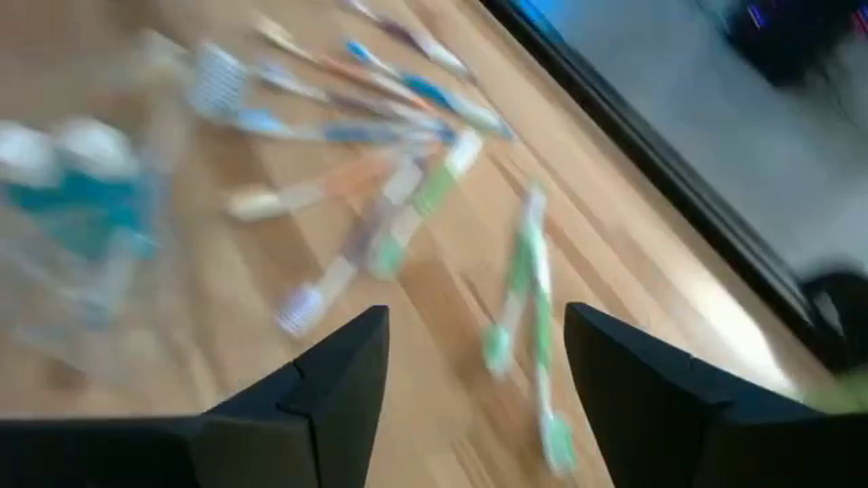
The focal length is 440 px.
Operator: If a box is put right beside the blue-and-white toothbrush @ (480, 117) on its right-hand side in the picture, is it horizontally closer to the white cap @ (29, 157) than the blue-and-white toothbrush @ (480, 117) is?
Robot: no
Operator: If the blue-and-white toothbrush @ (480, 117) started tipping sideways toward the white cap @ (29, 157), which side of the blue-and-white toothbrush @ (480, 117), left or right as the camera sees it, would need a brace?
Robot: left
Operator: With fake shallow focus locked on the nearest part of the scene, which of the blue-and-white toothbrush @ (480, 117) or the white cap @ (29, 157) would look crisper?
Robot: the white cap
